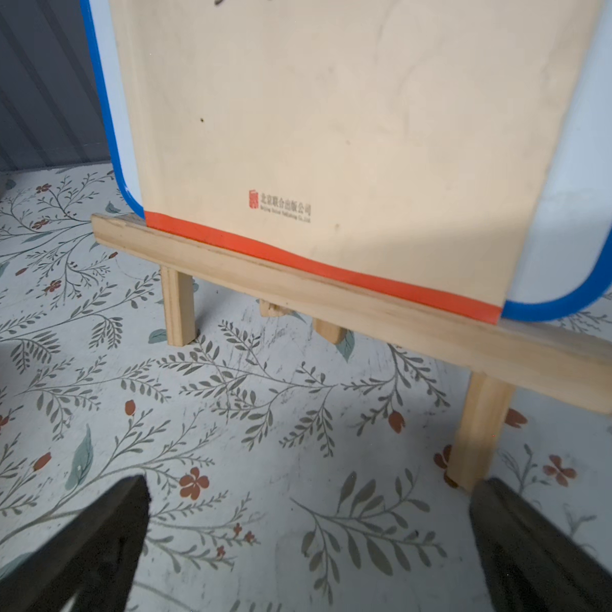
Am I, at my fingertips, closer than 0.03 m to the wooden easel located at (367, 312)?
no
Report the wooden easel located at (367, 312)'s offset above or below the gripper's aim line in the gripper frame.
0.029 m up
